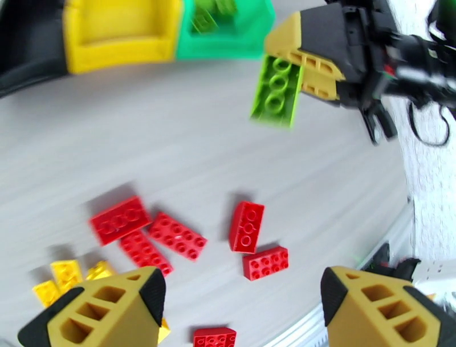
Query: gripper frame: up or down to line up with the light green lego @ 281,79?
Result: The gripper should go up.
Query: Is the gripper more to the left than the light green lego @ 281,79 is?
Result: yes
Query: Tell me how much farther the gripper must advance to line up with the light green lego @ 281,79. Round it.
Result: The light green lego @ 281,79: 0.13m.
